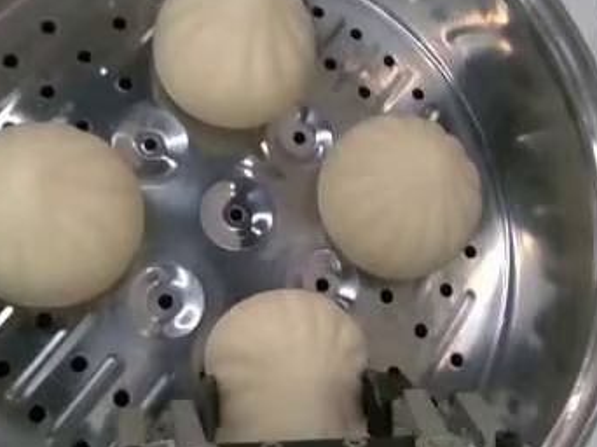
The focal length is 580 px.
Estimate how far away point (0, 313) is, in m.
0.24
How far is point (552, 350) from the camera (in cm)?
24.4
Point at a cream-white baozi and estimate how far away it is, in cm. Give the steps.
Pixel: (400, 198)
Endpoints: (335, 144), (461, 247)
Size in the image = sqrt((461 - 335)^2 + (247 - 144)^2) = 163 px
Actual size: about 7.0 cm
Depth = focal length * actual size / size in the image = 580 * 7.0 / 163 = 24.9 cm
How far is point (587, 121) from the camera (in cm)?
24.1
